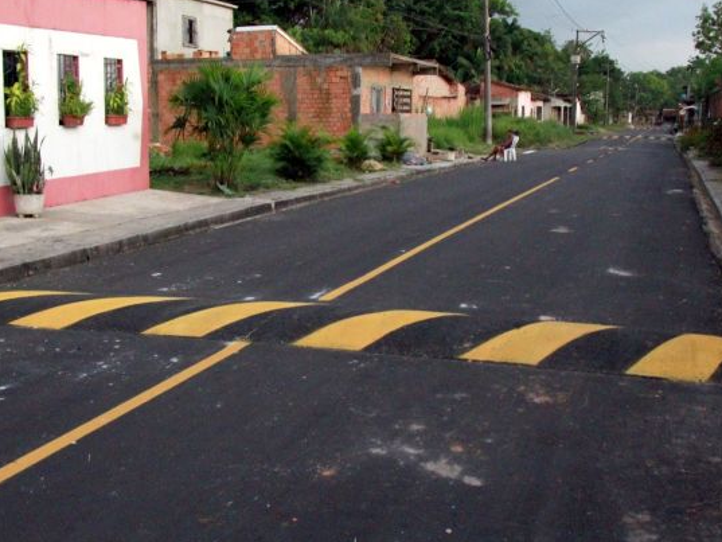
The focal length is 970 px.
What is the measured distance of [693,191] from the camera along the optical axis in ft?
71.2

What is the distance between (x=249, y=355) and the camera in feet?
23.3

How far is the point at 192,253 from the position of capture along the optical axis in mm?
12246

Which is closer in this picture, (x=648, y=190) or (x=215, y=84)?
(x=215, y=84)

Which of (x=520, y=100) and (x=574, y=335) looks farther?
(x=520, y=100)

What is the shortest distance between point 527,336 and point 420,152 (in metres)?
26.0

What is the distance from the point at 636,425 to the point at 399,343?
224 centimetres

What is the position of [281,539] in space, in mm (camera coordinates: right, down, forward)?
(-339, 1149, 4150)

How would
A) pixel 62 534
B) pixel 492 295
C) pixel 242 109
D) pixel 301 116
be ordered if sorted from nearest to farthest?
pixel 62 534 → pixel 492 295 → pixel 242 109 → pixel 301 116

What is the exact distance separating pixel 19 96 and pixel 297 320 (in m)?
8.29

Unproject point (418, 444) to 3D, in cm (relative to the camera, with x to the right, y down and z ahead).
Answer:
(32, 95, 530)

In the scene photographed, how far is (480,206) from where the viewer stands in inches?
702

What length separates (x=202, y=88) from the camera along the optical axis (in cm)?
1833

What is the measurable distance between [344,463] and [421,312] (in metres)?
3.53

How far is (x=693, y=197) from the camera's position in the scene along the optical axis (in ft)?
66.4

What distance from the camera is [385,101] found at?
3471cm

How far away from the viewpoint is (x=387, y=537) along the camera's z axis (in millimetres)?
4173

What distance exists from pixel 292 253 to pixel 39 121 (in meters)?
5.50

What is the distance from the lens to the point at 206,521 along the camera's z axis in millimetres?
4346

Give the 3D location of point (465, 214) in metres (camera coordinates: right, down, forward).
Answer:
(1.77, -0.95, 16.41)

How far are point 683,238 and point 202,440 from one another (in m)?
9.85

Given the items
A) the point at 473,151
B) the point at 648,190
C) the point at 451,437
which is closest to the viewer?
the point at 451,437

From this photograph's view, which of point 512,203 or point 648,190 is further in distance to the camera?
point 648,190
